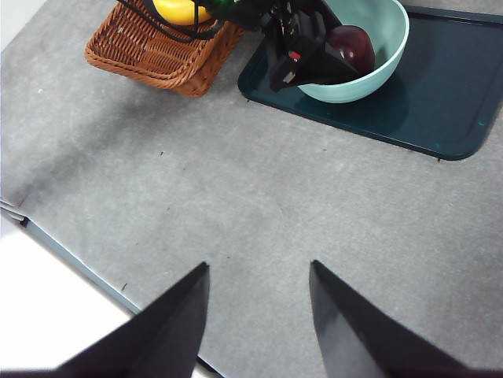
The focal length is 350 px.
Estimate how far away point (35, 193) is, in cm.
47.7
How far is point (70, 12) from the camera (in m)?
0.652
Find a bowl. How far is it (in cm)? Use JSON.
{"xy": [369, 78], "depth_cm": 30.7}
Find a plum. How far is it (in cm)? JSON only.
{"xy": [354, 46], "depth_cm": 32.2}
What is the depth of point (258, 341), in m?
0.304
